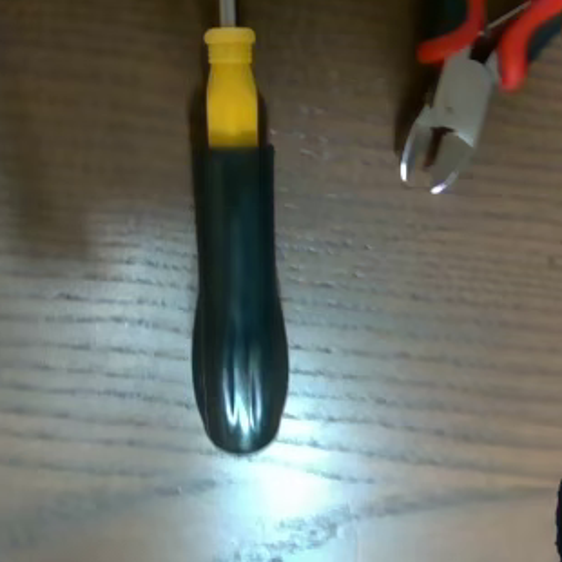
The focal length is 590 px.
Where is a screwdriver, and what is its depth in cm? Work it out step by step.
Pixel: (240, 327)
Edges: (240, 28), (240, 452)
Size in pixels = 452 - 28 = 424 px
True size ~ 9.6 cm
Distance = focal length * true size / size in pixels = 590 * 9.6 / 424 = 13.4 cm
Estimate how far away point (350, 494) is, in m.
0.177
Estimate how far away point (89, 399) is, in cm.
15.9
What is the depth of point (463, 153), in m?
0.136
